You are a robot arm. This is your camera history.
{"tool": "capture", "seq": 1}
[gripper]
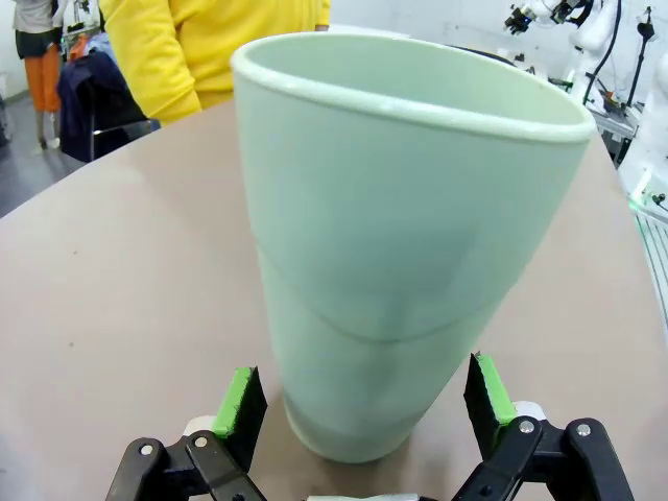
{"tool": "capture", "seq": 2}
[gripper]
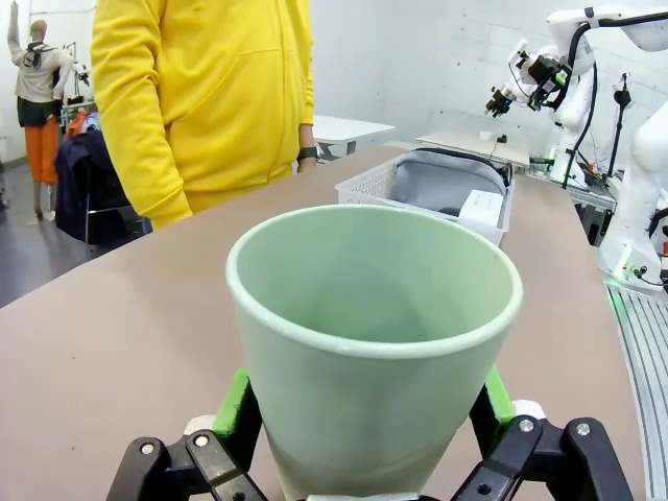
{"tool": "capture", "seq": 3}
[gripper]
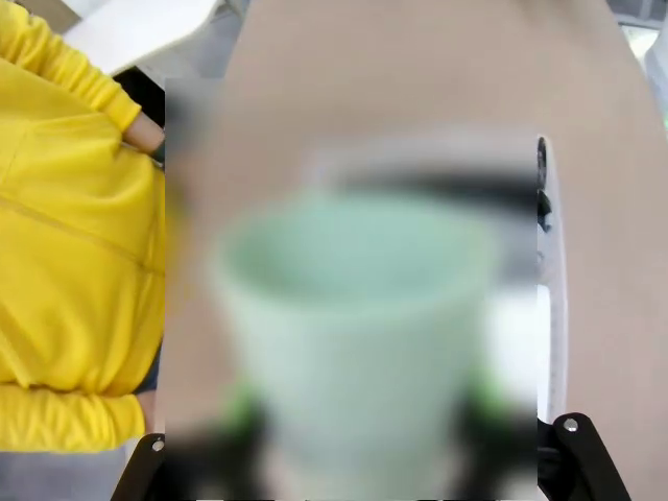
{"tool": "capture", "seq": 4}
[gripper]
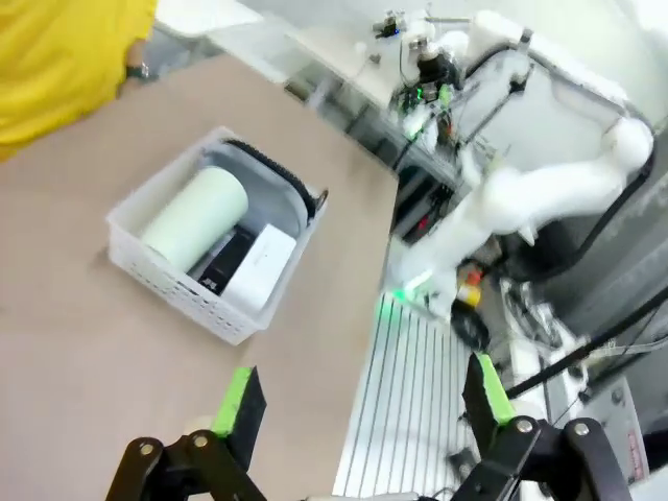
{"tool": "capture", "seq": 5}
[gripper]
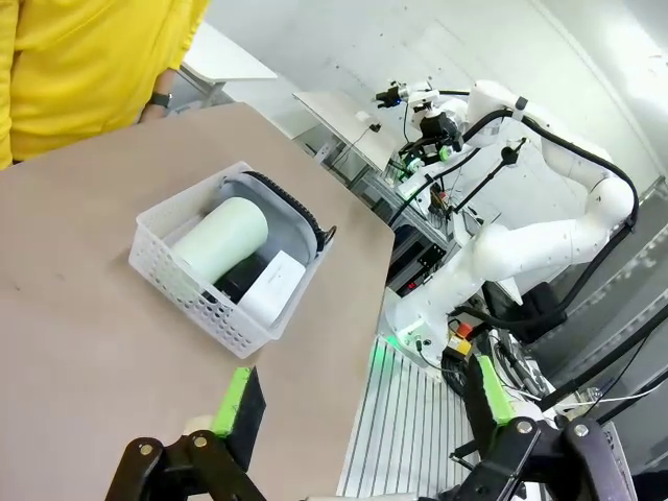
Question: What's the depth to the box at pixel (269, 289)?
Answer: 0.465 m

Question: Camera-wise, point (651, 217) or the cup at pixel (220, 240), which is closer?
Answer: the cup at pixel (220, 240)

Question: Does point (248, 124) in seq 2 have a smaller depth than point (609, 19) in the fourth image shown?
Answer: yes

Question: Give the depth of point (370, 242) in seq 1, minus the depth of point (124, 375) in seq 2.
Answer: -0.188 m

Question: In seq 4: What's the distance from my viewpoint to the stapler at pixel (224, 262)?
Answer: 0.444 m

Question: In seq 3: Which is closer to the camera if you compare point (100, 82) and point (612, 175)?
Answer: point (612, 175)

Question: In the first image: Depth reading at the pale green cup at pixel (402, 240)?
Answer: 0.069 m

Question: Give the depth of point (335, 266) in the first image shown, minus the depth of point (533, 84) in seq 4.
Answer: -2.628 m

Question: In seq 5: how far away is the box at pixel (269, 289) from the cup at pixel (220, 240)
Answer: 0.088 m

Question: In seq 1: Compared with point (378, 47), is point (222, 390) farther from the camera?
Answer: yes

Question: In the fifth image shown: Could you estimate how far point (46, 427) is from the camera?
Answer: 0.241 m

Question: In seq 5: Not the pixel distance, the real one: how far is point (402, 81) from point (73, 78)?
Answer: 3.100 m

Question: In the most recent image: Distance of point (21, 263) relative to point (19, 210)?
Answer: 0.082 m

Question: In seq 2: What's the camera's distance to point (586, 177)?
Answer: 1.727 m

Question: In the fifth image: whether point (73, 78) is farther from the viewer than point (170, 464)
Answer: yes

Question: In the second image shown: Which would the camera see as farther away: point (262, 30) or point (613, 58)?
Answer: point (613, 58)

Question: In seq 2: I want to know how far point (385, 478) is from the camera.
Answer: 0.097 m

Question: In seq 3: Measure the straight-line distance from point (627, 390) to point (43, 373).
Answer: 0.598 m

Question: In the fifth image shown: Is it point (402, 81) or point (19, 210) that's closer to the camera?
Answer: point (19, 210)

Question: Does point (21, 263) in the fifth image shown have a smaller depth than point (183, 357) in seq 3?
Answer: yes

